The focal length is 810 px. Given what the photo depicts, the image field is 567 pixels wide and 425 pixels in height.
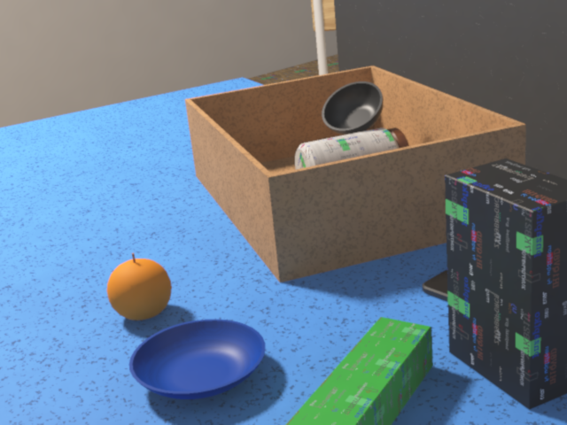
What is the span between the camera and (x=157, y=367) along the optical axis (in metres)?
0.71

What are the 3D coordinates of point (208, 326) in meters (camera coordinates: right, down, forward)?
(-0.070, 0.106, 0.750)

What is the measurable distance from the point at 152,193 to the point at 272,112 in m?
0.22

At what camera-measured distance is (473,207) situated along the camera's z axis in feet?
2.04

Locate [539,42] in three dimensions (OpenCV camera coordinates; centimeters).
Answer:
(42.2, -28.2, 134.5)

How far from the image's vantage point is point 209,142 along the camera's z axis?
1066 millimetres

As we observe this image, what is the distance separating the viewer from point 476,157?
890 millimetres

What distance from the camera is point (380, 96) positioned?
1.09 meters

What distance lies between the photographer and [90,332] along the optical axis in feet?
2.63

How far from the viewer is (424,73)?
165.0 centimetres

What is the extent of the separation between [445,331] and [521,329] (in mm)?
139

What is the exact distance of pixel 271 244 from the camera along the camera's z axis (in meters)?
0.86

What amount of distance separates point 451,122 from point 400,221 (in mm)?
218

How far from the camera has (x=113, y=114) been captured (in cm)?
163.2

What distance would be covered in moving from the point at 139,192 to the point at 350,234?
41.9 cm

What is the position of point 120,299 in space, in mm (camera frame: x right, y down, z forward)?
(-160, 85, 785)

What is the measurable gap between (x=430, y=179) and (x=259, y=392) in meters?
0.33
